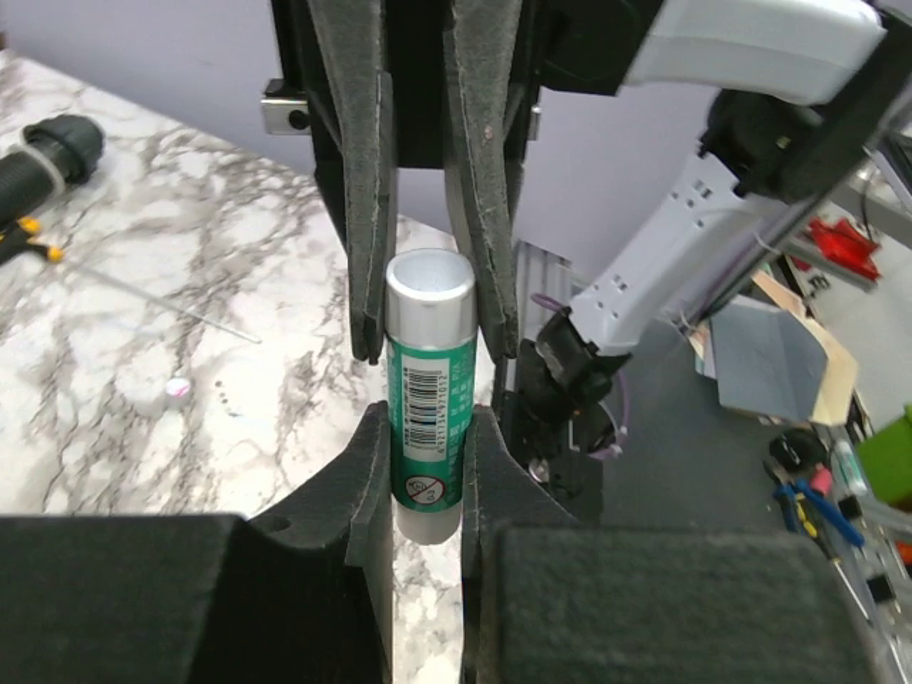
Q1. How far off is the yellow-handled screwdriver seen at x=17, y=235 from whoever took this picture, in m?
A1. 0.526 m

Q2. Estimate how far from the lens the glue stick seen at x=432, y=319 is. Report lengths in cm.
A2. 10.4 cm

